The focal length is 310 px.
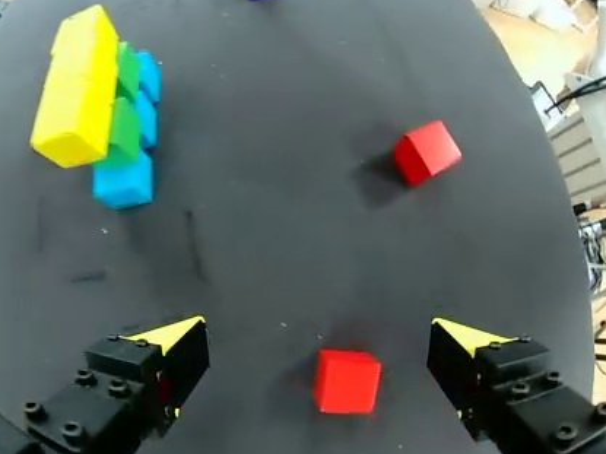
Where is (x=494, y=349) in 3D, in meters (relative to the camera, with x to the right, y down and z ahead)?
(0.054, 0.036, 0.071)

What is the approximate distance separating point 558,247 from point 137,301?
0.34 m

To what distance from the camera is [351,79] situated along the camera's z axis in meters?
0.21

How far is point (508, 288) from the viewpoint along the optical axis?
0.19m

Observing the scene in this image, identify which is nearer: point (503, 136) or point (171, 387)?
point (171, 387)

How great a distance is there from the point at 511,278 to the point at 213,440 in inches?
9.54

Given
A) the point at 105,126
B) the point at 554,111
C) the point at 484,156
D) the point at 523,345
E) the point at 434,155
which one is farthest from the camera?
the point at 554,111

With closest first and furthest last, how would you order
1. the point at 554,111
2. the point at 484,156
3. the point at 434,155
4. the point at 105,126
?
the point at 105,126, the point at 434,155, the point at 484,156, the point at 554,111

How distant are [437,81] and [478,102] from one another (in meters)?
0.04

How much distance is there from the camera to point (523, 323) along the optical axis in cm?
18.9

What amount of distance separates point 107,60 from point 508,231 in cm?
29.5

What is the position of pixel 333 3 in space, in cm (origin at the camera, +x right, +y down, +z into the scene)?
(2.7, -20.9, 23.2)

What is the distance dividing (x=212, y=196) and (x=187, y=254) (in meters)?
0.04

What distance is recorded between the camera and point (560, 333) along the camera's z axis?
189mm

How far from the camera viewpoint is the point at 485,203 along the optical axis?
0.670ft

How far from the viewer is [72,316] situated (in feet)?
0.54

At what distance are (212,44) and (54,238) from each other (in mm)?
197

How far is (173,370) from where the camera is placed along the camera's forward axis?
0.08 m

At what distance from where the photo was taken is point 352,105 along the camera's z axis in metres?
0.21

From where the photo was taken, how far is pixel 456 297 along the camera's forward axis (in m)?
0.19

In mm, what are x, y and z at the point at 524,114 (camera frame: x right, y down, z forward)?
(216, -108, 228)

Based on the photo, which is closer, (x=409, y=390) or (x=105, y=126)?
(x=105, y=126)

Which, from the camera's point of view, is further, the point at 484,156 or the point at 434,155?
the point at 484,156
